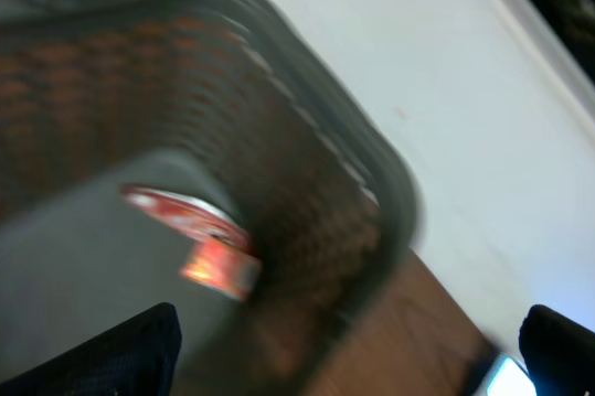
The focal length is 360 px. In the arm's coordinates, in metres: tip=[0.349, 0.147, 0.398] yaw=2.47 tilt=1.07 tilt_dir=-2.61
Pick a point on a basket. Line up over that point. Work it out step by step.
Basket: at (130, 77)
Going straight down, the gripper lands at: (146, 374)
Gap right in the picture: about -0.094 m
Gap up in the picture: about 0.234 m
Picture right, in the arm's axes = (cos(yaw), sin(yaw)) = (cos(2.47), sin(2.47)) = (-0.783, 0.622)
Picture up, in the arm's axes = (-sin(yaw), cos(yaw)) = (-0.622, -0.783)
Move = gap right * picture right + gap up * picture up = -0.094 * (-0.783, 0.622) + 0.234 * (-0.622, -0.783) = (-0.072, -0.242) m
New position = tip + move = (0.349, 0.147) + (-0.072, -0.242) = (0.277, -0.095) m
Length of the move = sqrt((-0.072)^2 + (-0.242)^2) = 0.252 m
Lined up already (within 0.02 m)? 0.252 >= 0.02, so no
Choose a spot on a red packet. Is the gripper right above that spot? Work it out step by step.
Red packet: at (221, 268)
Going straight down, the gripper lands at: (146, 374)
Gap right in the picture: about 0.047 m
Gap up in the picture: about 0.114 m
Picture right, in the arm's axes = (cos(yaw), sin(yaw)) = (cos(2.47), sin(2.47)) = (-0.783, 0.622)
Picture up, in the arm's axes = (-sin(yaw), cos(yaw)) = (-0.622, -0.783)
Move = gap right * picture right + gap up * picture up = 0.047 * (-0.783, 0.622) + 0.114 * (-0.622, -0.783) = (-0.108, -0.060) m
New position = tip + move = (0.349, 0.147) + (-0.108, -0.060) = (0.241, 0.087) m
Length of the move = sqrt((-0.108)^2 + (-0.060)^2) = 0.124 m
Lined up (within 0.02 m)? 0.124 >= 0.02, so no
